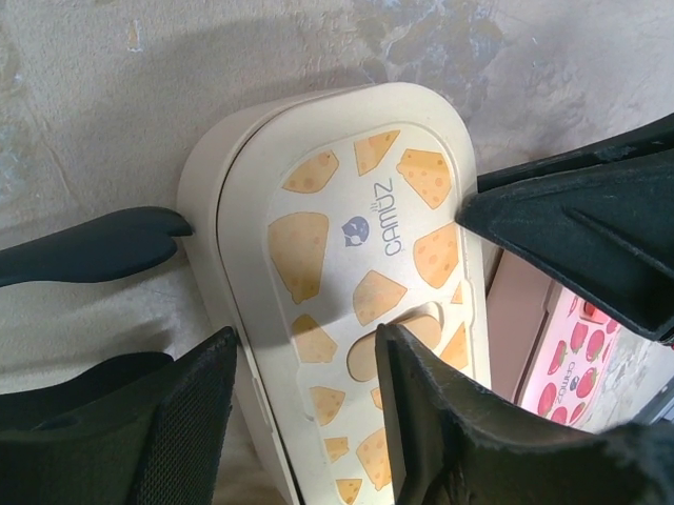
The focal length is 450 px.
Question: Find the distance between the table at (42, 95) and the camera. Give it in metres.
Answer: 0.136 m

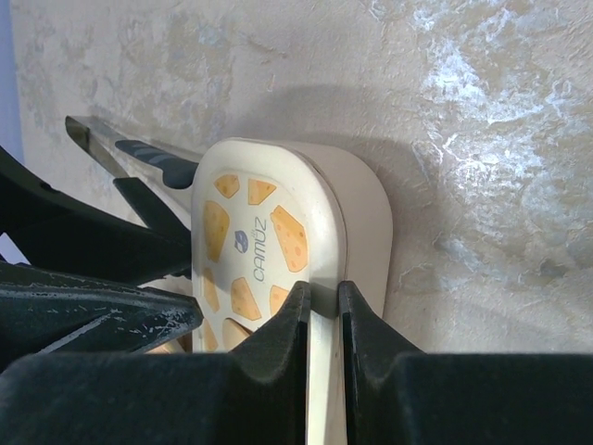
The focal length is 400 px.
Question: Find the distance between the cheese-patterned lunch box at (252, 236) and the camera. Give it in metres.
Answer: 0.171 m

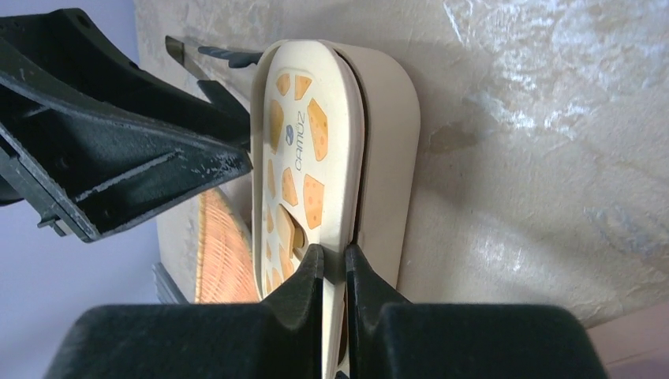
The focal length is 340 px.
Question: Find the distance between the cheese-print lid at (304, 158) and the camera. Give it in metres.
Answer: 0.155 m

